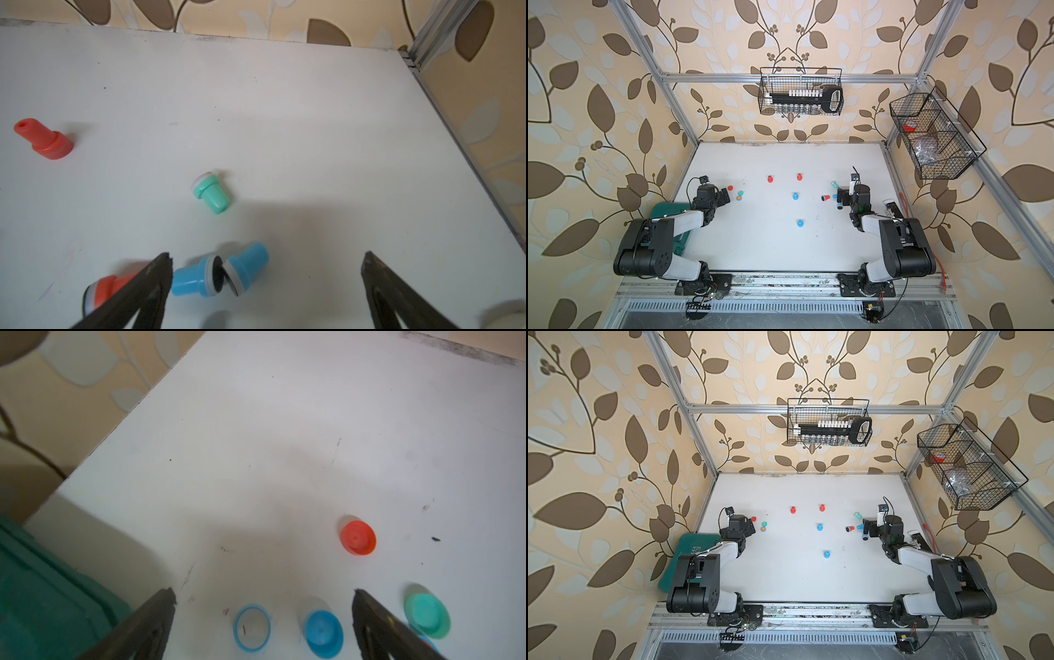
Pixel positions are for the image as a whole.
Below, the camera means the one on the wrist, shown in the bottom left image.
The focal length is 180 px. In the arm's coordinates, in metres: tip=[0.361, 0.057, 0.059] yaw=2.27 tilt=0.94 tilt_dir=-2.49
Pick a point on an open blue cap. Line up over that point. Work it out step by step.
Open blue cap: at (251, 629)
Going straight down, the gripper lands at: (258, 596)
Error right in the image ≈ -0.005 m
Error up in the image ≈ -0.020 m
Image right, in the arm's axes = (cos(yaw), sin(yaw)) = (cos(2.27), sin(2.27)) = (-0.644, 0.765)
Image up, in the arm's axes = (-sin(yaw), cos(yaw)) = (-0.765, -0.644)
Move = error right * image right + error up * image up = -0.005 * (-0.644, 0.765) + (-0.020) * (-0.765, -0.644) = (0.019, 0.009) m
Goal = tip + move = (0.361, 0.057) + (0.019, 0.009) = (0.380, 0.066) m
Length of the move = sqrt(0.019^2 + 0.009^2) = 0.021 m
Lined up to begin with (within 0.02 m)? 0.021 >= 0.02, so no
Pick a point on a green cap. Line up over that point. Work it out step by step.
Green cap: at (427, 616)
Going straight down, the gripper lands at: (258, 596)
Error right in the image ≈ 0.125 m
Error up in the image ≈ -0.014 m
Image right, in the arm's axes = (cos(yaw), sin(yaw)) = (cos(2.27), sin(2.27)) = (-0.644, 0.765)
Image up, in the arm's axes = (-sin(yaw), cos(yaw)) = (-0.765, -0.644)
Move = error right * image right + error up * image up = 0.125 * (-0.644, 0.765) + (-0.014) * (-0.765, -0.644) = (-0.070, 0.105) m
Goal = tip + move = (0.361, 0.057) + (-0.070, 0.105) = (0.291, 0.162) m
Length of the move = sqrt((-0.070)^2 + 0.105^2) = 0.126 m
Lined up to begin with (within 0.02 m)? 0.126 >= 0.02, so no
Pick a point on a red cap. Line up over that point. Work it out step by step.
Red cap: at (358, 538)
Going straight down, the gripper lands at: (258, 596)
Error right in the image ≈ 0.085 m
Error up in the image ≈ 0.040 m
Image right, in the arm's axes = (cos(yaw), sin(yaw)) = (cos(2.27), sin(2.27)) = (-0.644, 0.765)
Image up, in the arm's axes = (-sin(yaw), cos(yaw)) = (-0.765, -0.644)
Move = error right * image right + error up * image up = 0.085 * (-0.644, 0.765) + 0.040 * (-0.765, -0.644) = (-0.085, 0.039) m
Goal = tip + move = (0.361, 0.057) + (-0.085, 0.039) = (0.276, 0.096) m
Length of the move = sqrt((-0.085)^2 + 0.039^2) = 0.094 m
Lined up to begin with (within 0.02 m)? 0.094 >= 0.02, so no
